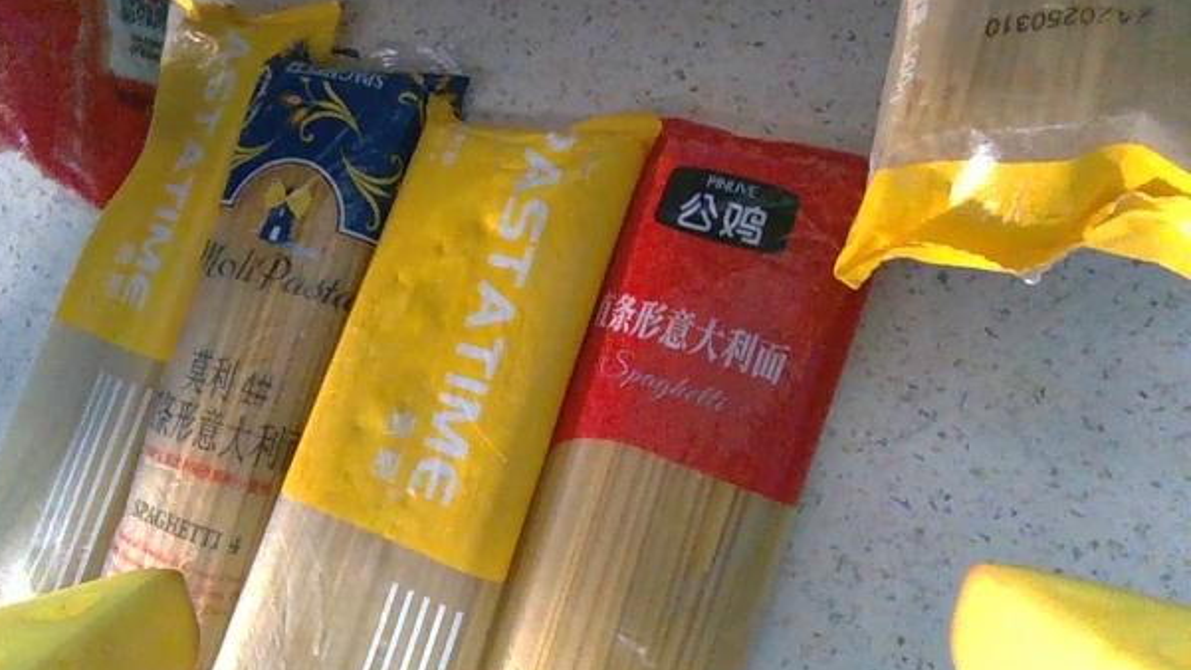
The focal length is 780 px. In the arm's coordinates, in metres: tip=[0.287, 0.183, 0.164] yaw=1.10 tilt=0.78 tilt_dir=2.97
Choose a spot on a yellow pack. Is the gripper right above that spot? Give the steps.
Yellow pack: pixel (423, 448)
Going straight down, the gripper lands at: (708, 568)
Error right in the picture ≈ -0.086 m
Error up in the picture ≈ 0.037 m
Picture right, in the arm's axes = (cos(yaw), sin(yaw)) = (cos(1.10), sin(1.10)) = (0.454, 0.891)
Picture up, in the arm's axes = (-sin(yaw), cos(yaw)) = (-0.891, 0.454)
Move = error right × picture right + error up × picture up = -0.086 × (0.454, 0.891) + 0.037 × (-0.891, 0.454) = (-0.072, -0.060) m
Target = tip + move = (0.287, 0.183) + (-0.072, -0.060) = (0.215, 0.123) m
Distance to move = √((-0.072)² + (-0.060)²) = 0.094 m
Lined up (within 0.02 m)? 0.094 ≥ 0.02, so no
